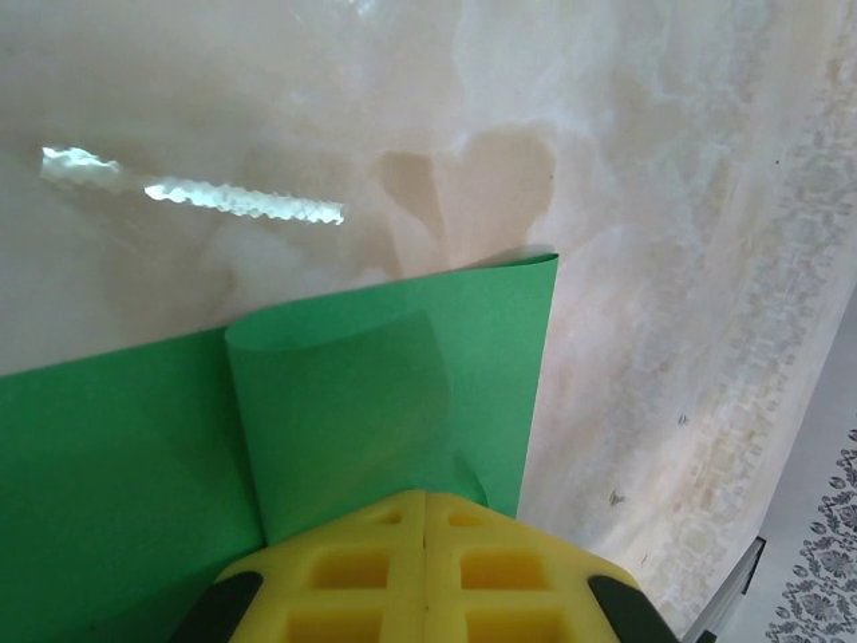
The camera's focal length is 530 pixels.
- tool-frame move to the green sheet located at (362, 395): Left: 0.4in, up: 1.2in and back: 0.3in.
